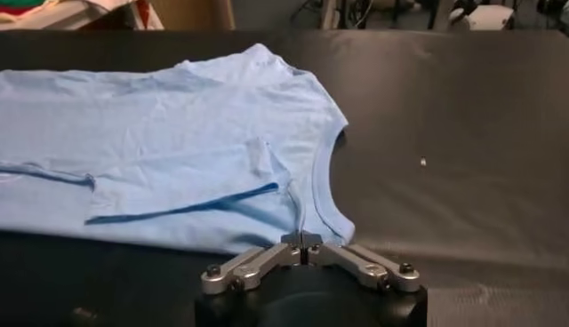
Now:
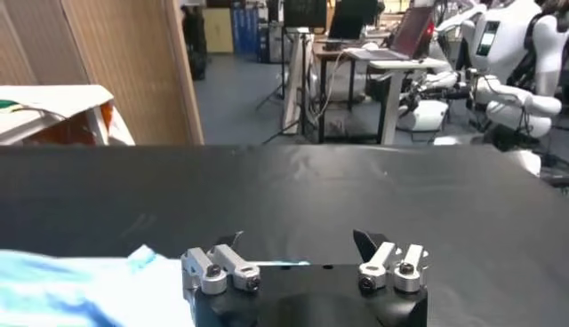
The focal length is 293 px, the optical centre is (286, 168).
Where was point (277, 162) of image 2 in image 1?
[319, 44]
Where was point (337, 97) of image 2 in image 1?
[381, 3]
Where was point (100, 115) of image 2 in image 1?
[137, 12]
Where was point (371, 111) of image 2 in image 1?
[419, 21]
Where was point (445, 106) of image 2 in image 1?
[510, 11]
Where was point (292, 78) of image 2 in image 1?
out of view
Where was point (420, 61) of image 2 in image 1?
out of view
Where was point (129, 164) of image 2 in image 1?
[175, 46]
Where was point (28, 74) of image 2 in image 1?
out of view
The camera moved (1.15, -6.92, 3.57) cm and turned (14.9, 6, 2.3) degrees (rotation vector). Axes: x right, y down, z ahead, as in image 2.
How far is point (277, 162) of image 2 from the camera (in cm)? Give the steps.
Match in image 1: (319, 44)
Lens distortion: small
With the camera's turn undone = (319, 44) rotated by (-14.9, -6, -2.3) degrees = (284, 127)
Parallax in y = 127 - 162 = -35 px
Pixels from centre = 127 - 168 = -41 px
Depth = (focal length * move down - pixels from centre * move ahead) / parallax = (293 * (-6.92) - (-41) * 3.57) / (-35) = (-2027.56 - (-146.37)) / (-35) = -1881.19 / (-35) = 53.7 cm
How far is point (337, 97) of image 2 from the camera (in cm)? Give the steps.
Match in image 1: (381, 3)
Lens distortion: small
With the camera's turn undone = (381, 3) rotated by (-14.9, -6, -2.3) degrees = (336, 93)
Parallax in y = 93 - 97 = -4 px, too small to triangulate
Depth by eye: about 355.8 cm
